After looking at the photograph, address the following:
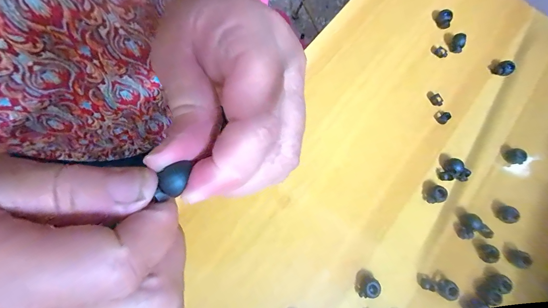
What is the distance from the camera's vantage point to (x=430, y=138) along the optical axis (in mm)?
279

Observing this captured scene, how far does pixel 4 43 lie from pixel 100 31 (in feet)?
0.166

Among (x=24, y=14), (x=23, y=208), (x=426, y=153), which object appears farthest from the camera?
(x=426, y=153)

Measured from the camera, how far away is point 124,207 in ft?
0.326

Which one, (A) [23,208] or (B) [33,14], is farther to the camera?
(B) [33,14]

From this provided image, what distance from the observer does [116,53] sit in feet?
0.686

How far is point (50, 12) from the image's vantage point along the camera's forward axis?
0.169 metres

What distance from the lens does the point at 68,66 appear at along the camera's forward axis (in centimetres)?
20.2

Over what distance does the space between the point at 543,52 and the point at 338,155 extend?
305 mm

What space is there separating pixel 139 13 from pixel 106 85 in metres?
0.076

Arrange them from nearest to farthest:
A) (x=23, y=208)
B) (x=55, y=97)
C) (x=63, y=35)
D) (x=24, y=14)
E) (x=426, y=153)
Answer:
(x=23, y=208)
(x=24, y=14)
(x=63, y=35)
(x=55, y=97)
(x=426, y=153)

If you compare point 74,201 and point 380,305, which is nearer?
point 74,201

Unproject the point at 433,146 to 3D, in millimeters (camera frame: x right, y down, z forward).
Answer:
(164, -7, 275)

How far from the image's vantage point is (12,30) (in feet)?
0.531

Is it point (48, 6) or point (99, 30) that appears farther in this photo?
point (99, 30)

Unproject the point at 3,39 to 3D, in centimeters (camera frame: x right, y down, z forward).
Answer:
(-15.5, -6.6, 16.2)

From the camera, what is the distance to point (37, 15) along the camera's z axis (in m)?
0.166

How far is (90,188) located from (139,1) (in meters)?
0.136

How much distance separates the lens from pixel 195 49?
11.5cm

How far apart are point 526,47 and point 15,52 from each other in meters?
0.514

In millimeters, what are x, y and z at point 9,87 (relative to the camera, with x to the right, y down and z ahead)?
(-170, -43, 181)

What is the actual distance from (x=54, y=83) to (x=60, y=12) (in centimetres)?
5.8

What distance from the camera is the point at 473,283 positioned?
0.775ft
